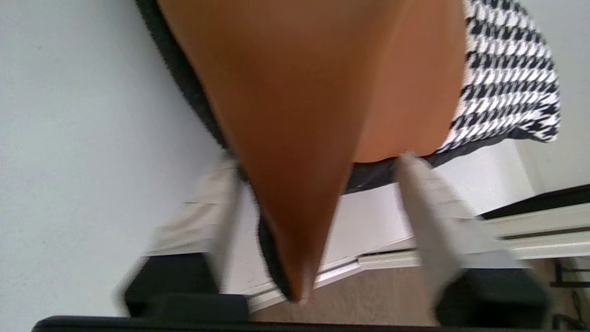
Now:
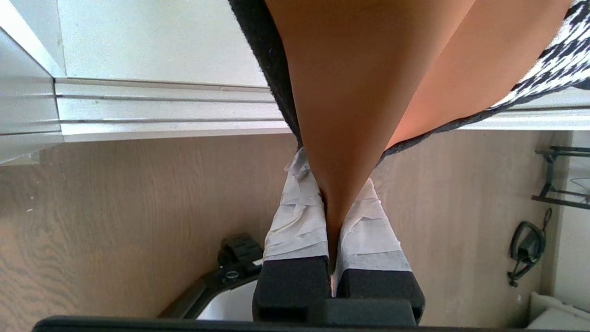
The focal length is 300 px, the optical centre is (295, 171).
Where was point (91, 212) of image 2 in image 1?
out of view
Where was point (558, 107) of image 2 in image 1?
[544, 235]
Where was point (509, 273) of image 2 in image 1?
out of view
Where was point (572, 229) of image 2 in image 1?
out of view
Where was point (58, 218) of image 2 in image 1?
out of view
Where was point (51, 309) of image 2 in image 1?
out of view
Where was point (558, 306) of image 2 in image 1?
out of view
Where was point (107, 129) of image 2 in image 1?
out of view
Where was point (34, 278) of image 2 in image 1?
out of view
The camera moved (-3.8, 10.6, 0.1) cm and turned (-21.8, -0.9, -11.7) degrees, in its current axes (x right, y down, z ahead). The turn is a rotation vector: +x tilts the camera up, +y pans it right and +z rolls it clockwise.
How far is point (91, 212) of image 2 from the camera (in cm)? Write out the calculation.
In image 1: out of view, so can't triangulate
Depth by eye ≈ 62.0 cm
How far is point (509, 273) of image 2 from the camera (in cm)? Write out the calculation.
In image 1: out of view, so can't triangulate
Depth by eye ≈ 185.0 cm
